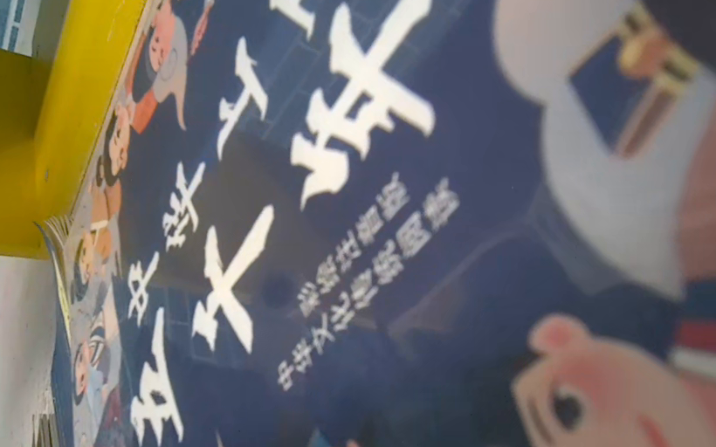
What's the depth of the spot at (403,283) in this frame?
Answer:
7.5cm
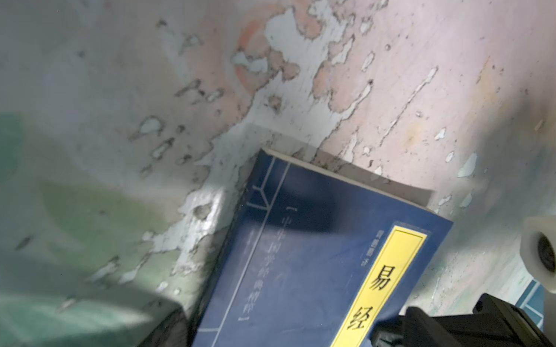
What's the depth of the spot at (290,324) in this frame?
Answer:
10.8cm
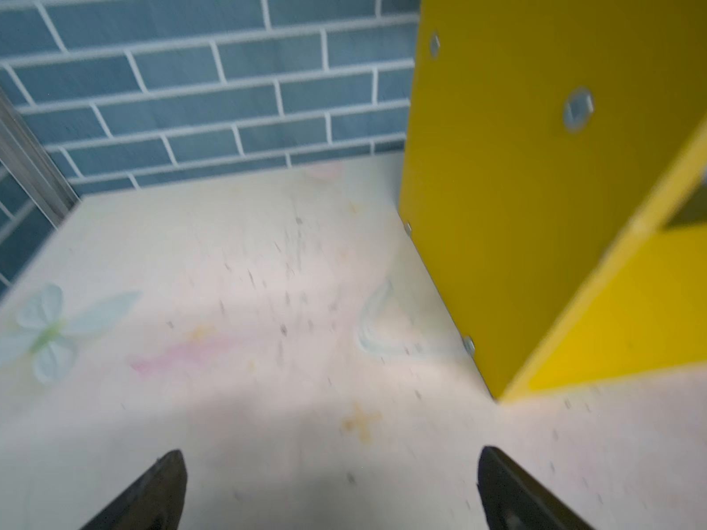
What's the depth of the spot at (657,465) in this frame?
Answer:
16.0cm
